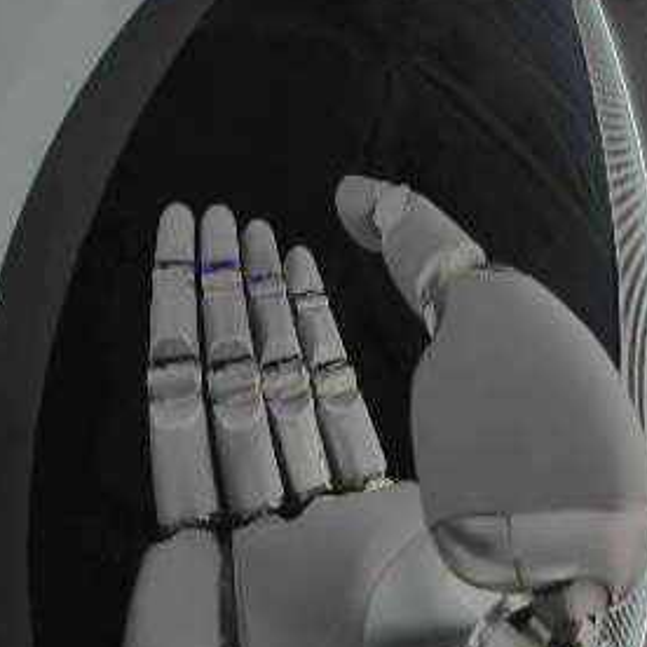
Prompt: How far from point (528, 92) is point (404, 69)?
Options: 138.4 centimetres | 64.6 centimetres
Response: 64.6 centimetres

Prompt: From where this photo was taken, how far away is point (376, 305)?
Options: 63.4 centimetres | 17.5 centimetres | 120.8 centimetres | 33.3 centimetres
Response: 63.4 centimetres

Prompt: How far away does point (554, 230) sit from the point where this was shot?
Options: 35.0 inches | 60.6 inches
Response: 35.0 inches

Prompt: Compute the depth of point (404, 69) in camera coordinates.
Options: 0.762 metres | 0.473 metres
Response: 0.762 metres

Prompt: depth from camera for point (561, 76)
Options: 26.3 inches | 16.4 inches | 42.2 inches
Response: 42.2 inches

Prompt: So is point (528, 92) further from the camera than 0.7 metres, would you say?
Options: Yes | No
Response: Yes

